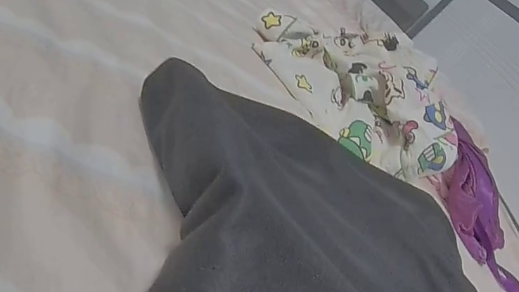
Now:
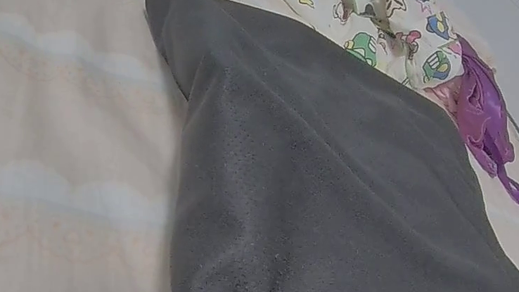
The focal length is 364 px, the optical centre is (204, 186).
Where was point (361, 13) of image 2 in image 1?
[359, 99]
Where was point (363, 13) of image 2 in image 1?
[361, 99]
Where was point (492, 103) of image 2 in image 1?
[485, 190]
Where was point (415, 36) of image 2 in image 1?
[413, 126]
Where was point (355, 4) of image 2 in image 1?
[354, 90]
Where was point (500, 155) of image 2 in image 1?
[490, 242]
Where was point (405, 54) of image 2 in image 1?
[401, 144]
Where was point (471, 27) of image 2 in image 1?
[465, 107]
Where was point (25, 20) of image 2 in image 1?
[4, 100]
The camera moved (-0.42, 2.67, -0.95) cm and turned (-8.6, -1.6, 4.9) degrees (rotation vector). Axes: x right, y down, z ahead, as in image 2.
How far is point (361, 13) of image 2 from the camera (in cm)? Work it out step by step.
Same point in image 1: (359, 99)
Lens distortion: too large to triangulate
Depth ~ 36.3 cm
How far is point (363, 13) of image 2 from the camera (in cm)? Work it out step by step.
Same point in image 1: (361, 99)
Lens distortion: too large to triangulate
Depth ~ 36.5 cm
